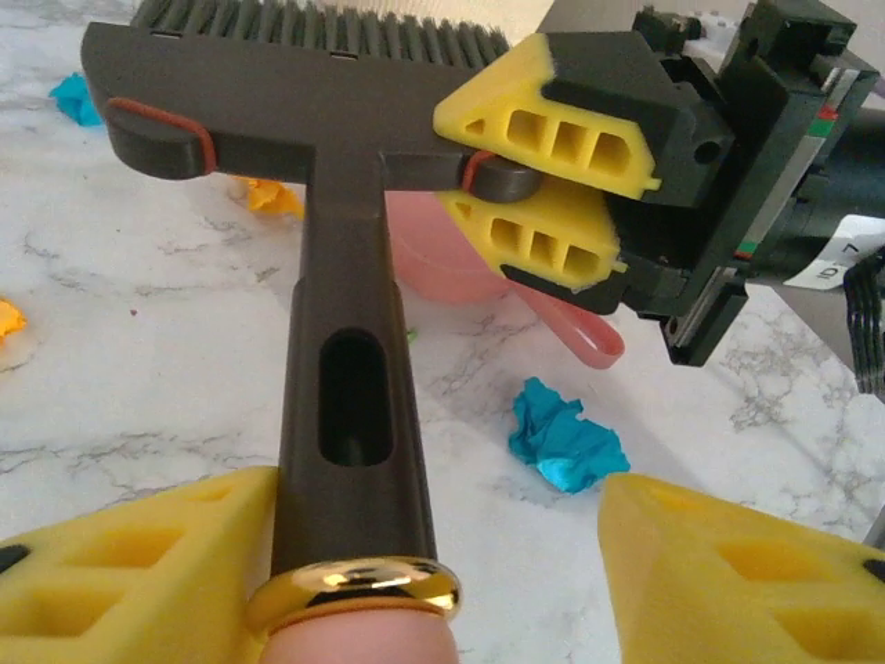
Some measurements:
For this frame, decide whether the end effector is aligned with the brush handle located at 347,360 to within 0.04 m. Write 1 for yes and 0 for no.
1
